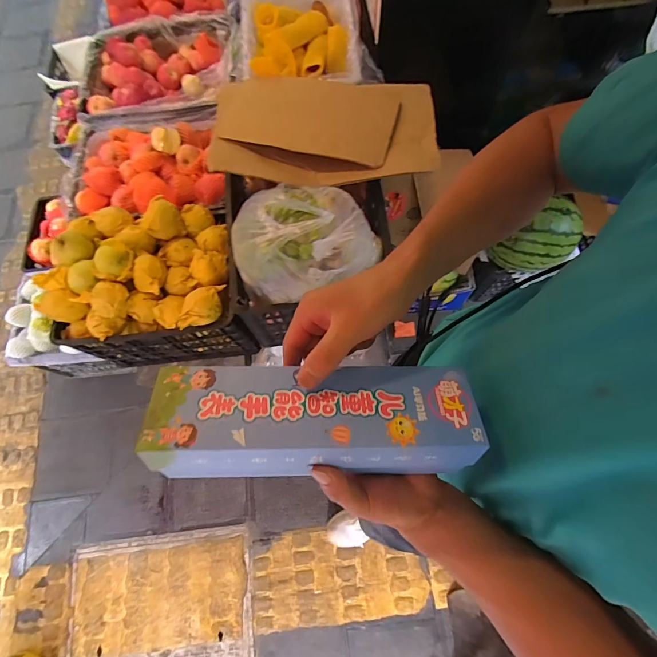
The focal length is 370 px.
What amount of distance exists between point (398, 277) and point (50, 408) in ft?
5.843

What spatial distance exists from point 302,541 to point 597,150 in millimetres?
1436

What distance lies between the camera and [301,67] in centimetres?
100.0

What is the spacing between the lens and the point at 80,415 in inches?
59.74

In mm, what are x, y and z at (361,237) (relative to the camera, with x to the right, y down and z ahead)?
(59, -160, 662)

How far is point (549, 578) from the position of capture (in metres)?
0.316

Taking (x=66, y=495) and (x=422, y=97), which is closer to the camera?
(x=422, y=97)

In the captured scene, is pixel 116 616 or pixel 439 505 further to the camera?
pixel 116 616

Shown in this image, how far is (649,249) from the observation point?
221 mm

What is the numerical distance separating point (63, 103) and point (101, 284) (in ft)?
4.969

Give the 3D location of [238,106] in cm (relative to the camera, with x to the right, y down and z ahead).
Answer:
(-20.7, -50.8, 85.8)

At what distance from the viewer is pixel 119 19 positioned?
1.394 metres

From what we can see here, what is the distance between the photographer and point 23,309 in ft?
4.435

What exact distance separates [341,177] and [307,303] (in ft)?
1.945

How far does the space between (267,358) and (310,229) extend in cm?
65.7

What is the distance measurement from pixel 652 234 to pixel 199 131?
1.275 m

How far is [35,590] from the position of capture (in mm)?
1329

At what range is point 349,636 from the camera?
4.148 feet

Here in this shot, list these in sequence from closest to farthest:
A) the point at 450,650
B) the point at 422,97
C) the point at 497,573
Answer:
the point at 497,573 → the point at 422,97 → the point at 450,650

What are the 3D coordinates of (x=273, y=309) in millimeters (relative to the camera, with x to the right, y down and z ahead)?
(-120, -40, 811)

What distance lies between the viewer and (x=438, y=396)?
30.3 cm

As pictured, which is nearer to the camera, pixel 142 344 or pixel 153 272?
pixel 153 272

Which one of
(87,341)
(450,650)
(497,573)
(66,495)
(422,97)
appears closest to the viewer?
(497,573)
